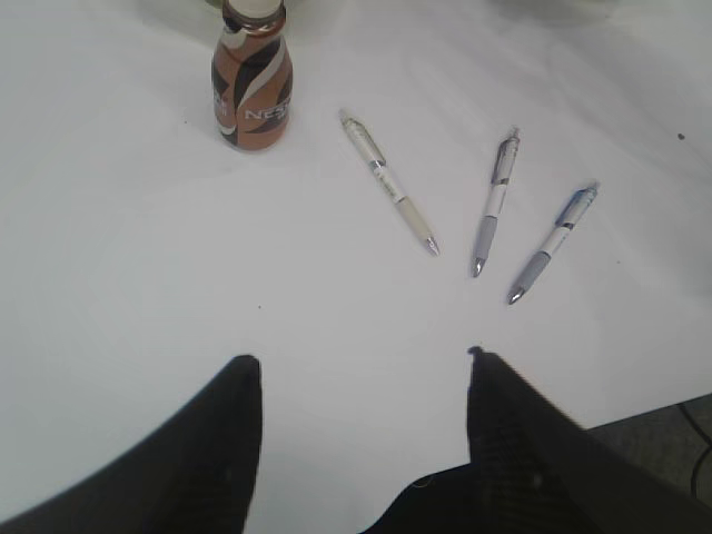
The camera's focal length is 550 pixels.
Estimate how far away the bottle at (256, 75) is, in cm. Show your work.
True size: about 5.3 cm
Opposite edges: (213, 75), (292, 75)
Size in pixels = 292 - 213 = 79 px
Depth = focal length * true size / size in pixels = 550 * 5.3 / 79 = 36.9 cm
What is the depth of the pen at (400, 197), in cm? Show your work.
True size: about 15.1 cm
Opposite edges: (342, 110), (438, 254)
Size in pixels = sqrt((438 - 342)^2 + (254 - 110)^2) = 173 px
Depth = focal length * true size / size in pixels = 550 * 15.1 / 173 = 48.0 cm
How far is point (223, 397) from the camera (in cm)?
9.7
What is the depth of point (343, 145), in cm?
46.8
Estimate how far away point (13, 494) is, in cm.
35.5
